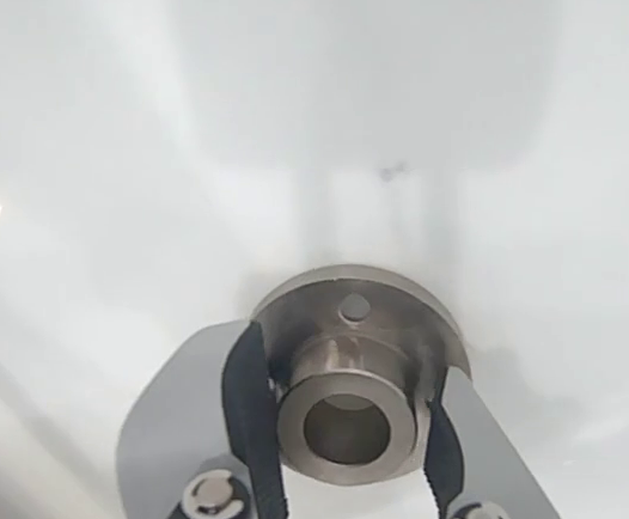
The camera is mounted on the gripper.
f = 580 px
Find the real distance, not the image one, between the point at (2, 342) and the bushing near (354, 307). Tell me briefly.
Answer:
approx 9.1 centimeters
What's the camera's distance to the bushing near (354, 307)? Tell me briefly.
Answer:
Estimated at 12.4 centimeters.
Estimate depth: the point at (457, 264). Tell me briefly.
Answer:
About 12.5 centimeters.
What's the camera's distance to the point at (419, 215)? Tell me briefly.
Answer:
Depth: 12.3 centimeters.
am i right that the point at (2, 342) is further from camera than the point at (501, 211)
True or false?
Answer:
True
